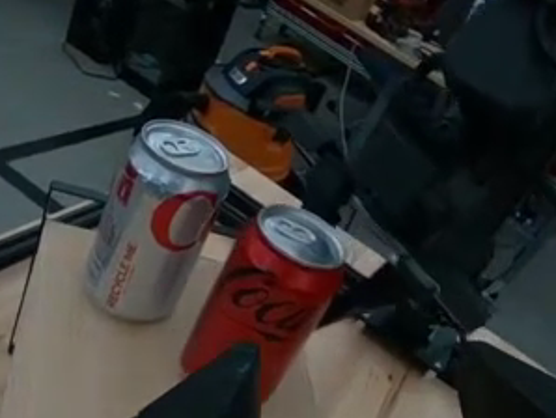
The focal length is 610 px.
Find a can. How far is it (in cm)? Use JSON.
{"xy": [170, 183], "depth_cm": 33.9}
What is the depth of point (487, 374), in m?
0.092
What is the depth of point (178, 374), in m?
0.385
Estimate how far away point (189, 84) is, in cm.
300.7
